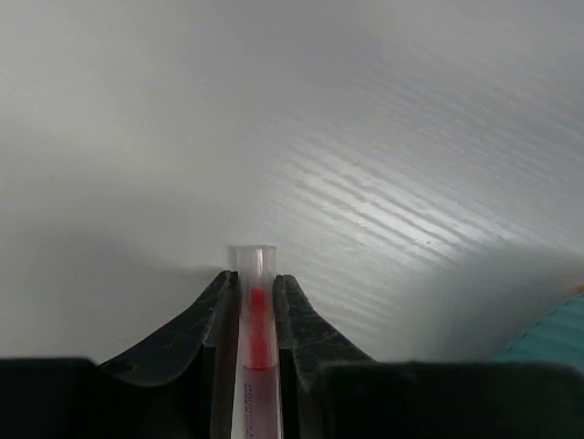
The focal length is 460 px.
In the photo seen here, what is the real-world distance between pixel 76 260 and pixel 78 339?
0.026 meters

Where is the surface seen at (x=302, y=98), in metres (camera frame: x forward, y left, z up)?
(0.154, -0.003, 0.041)

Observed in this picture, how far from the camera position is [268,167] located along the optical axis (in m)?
0.152

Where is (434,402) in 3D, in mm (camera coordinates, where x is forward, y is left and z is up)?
(32, -10, -13)

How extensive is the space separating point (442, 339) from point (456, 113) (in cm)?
7.9

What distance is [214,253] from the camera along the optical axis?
0.493 ft

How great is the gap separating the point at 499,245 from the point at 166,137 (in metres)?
0.120

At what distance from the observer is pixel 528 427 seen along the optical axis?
0.102 feet

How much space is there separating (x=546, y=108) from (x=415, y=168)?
52 millimetres

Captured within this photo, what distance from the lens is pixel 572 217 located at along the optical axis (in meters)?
0.164

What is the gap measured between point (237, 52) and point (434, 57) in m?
0.068

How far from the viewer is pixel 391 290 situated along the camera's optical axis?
15.6 centimetres

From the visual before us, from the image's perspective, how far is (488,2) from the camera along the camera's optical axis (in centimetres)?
16.2

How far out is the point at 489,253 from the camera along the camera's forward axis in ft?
0.526

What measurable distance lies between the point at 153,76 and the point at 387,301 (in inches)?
4.28

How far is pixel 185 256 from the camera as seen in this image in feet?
0.490

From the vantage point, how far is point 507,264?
16.1 centimetres

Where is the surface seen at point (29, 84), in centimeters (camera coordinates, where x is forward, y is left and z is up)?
(14.5, 8.5, 4.4)
